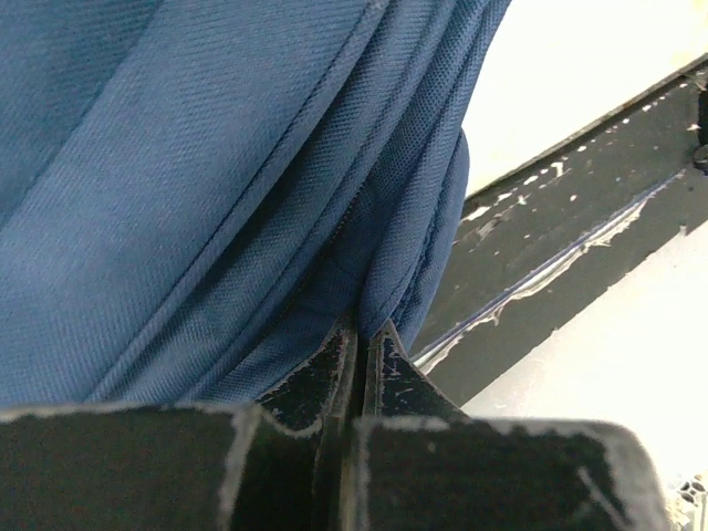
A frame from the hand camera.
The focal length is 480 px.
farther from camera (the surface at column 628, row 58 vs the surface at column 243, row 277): the surface at column 628, row 58
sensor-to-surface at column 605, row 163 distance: 0.291m
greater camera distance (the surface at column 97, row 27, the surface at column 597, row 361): the surface at column 597, row 361
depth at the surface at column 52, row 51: 0.135m
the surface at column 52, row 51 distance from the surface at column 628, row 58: 0.288m
